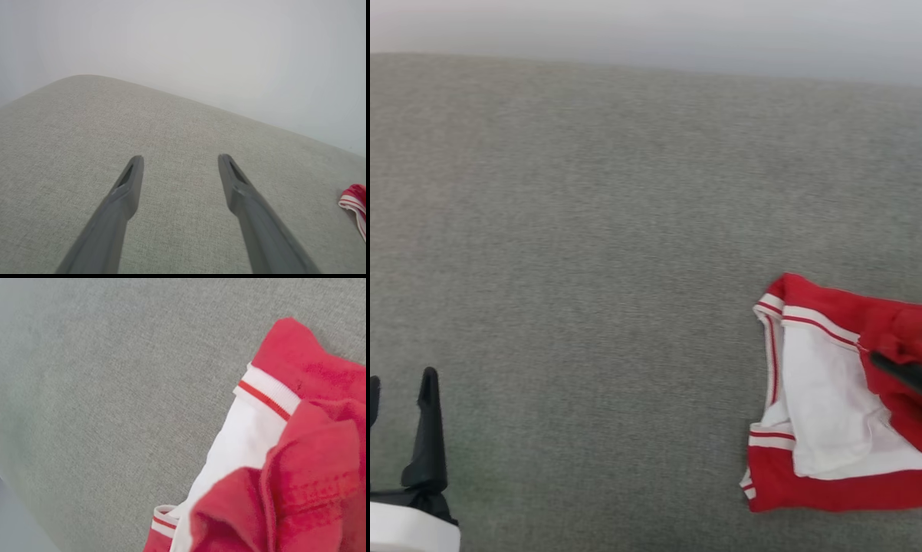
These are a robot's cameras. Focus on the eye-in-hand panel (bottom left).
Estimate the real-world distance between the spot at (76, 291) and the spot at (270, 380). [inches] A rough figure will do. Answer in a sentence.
The real-world distance between the spot at (76, 291) and the spot at (270, 380) is approximately 11 inches.
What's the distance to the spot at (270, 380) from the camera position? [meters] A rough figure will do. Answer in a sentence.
The camera sees the spot at (270, 380) at a depth of 0.16 meters.
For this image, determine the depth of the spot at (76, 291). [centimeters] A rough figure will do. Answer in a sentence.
The depth of the spot at (76, 291) is 36 centimeters.
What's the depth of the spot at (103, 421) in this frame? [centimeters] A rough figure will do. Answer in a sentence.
From the lens, the spot at (103, 421) is about 28 centimeters away.
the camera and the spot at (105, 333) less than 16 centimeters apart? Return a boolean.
false
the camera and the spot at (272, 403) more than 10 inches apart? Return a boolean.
false
